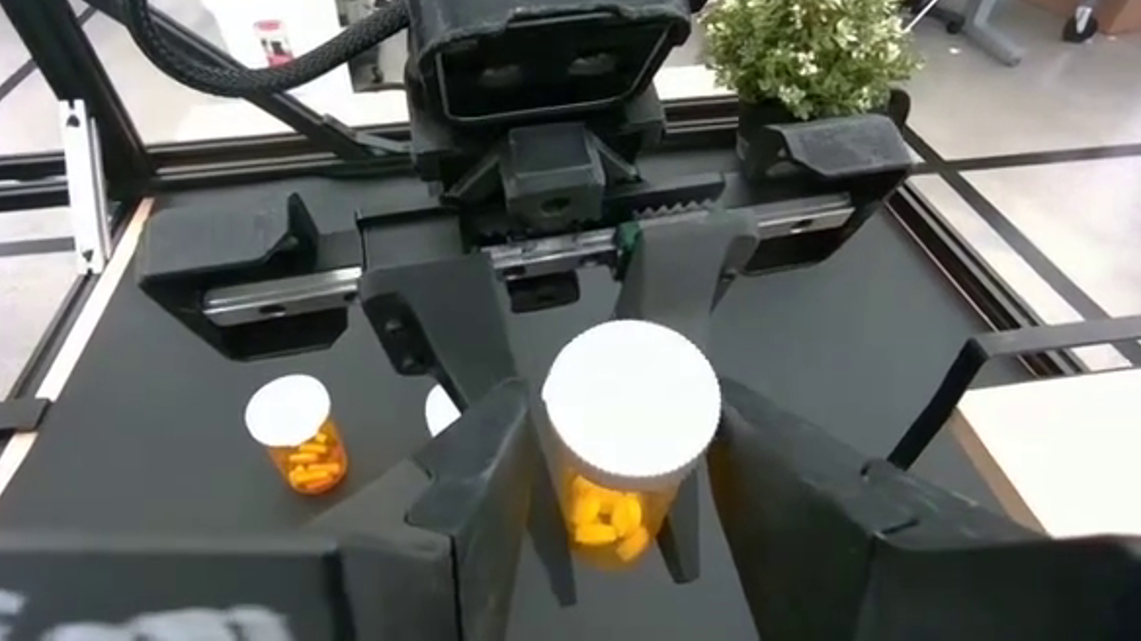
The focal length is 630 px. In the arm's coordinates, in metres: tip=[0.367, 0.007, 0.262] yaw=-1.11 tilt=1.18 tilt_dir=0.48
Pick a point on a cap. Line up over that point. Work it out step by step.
Cap: at (630, 397)
Where the gripper would land: (614, 400)
Gap right in the image ≈ 0.002 m
Gap up in the image ≈ -0.008 m
Image right, in the arm's axes = (cos(yaw), sin(yaw)) = (cos(-1.11), sin(-1.11)) = (0.445, -0.896)
Image up, in the arm's axes = (-sin(yaw), cos(yaw)) = (0.896, 0.445)
Move = gap right × image right + gap up × image up = 0.002 × (0.445, -0.896) + (-0.008) × (0.896, 0.445) = (-0.006, -0.005) m
Goal = tip + move = (0.367, 0.007) + (-0.006, -0.005) = (0.361, 0.002) m
Distance to move = √((-0.006)² + (-0.005)²) = 0.008 m
Lined up already (within 0.02 m)? 0.008 < 0.02, so yes
